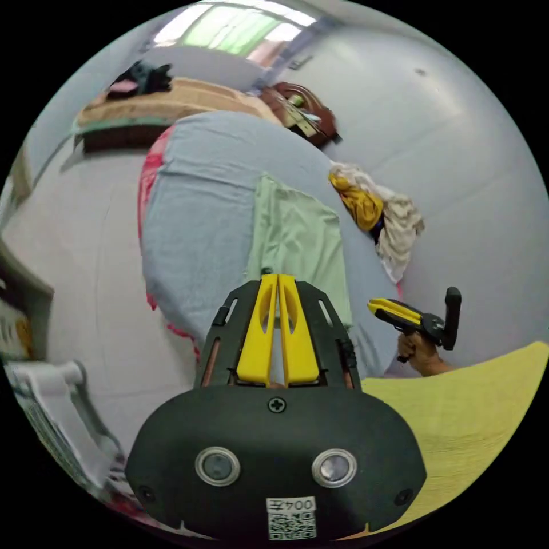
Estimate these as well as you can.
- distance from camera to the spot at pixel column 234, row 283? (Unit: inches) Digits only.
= 10.6
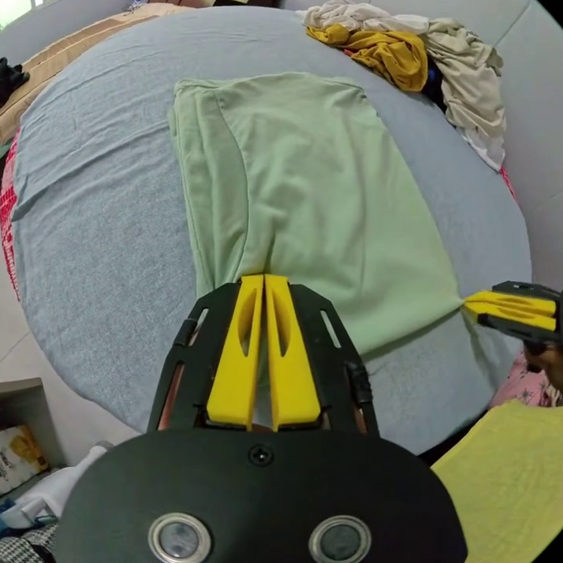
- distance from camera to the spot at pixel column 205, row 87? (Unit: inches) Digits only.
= 9.2
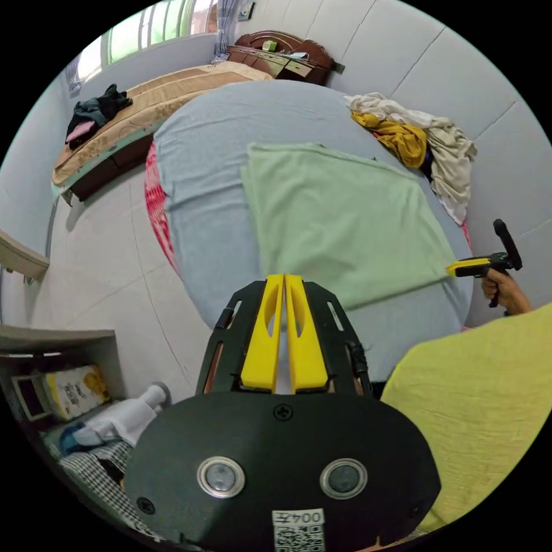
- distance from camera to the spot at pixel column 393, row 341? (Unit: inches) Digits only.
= 11.3
